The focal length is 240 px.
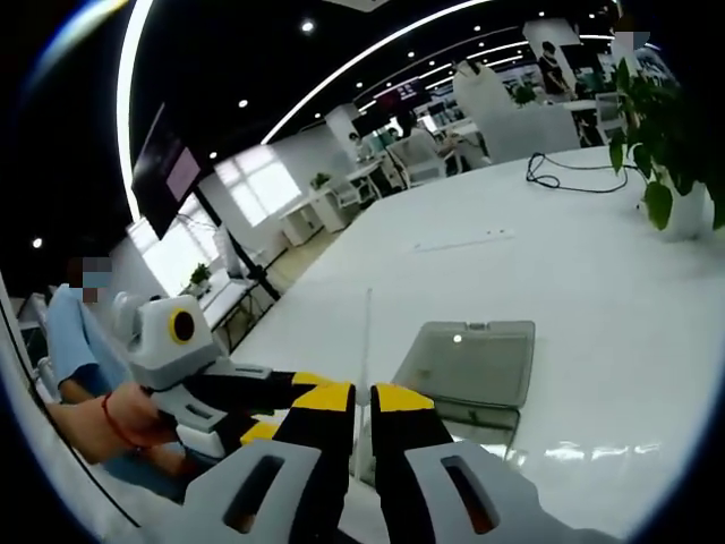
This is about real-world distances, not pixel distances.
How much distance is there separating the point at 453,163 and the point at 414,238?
6.021 feet

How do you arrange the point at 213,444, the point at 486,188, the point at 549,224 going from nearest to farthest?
the point at 213,444
the point at 549,224
the point at 486,188

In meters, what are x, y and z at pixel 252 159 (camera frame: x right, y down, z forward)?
(-2.520, -2.671, 4.537)

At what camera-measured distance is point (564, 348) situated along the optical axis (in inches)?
8.06

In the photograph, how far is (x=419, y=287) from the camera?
47.0 cm

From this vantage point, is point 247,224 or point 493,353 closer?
point 493,353

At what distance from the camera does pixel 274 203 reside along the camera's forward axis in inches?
193.35

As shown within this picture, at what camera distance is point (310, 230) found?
4.888 metres

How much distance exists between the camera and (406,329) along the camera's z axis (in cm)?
39.5

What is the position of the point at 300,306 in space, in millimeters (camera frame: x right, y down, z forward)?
(-185, 86, 686)

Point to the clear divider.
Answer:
[365,330]

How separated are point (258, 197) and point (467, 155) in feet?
14.003

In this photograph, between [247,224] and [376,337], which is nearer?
[376,337]

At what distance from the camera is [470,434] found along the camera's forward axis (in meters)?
0.199

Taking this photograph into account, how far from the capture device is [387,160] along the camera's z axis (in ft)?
12.475

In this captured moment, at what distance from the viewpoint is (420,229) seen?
2.251 feet

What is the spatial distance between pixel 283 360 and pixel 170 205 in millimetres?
762

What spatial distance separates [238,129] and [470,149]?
4303 millimetres
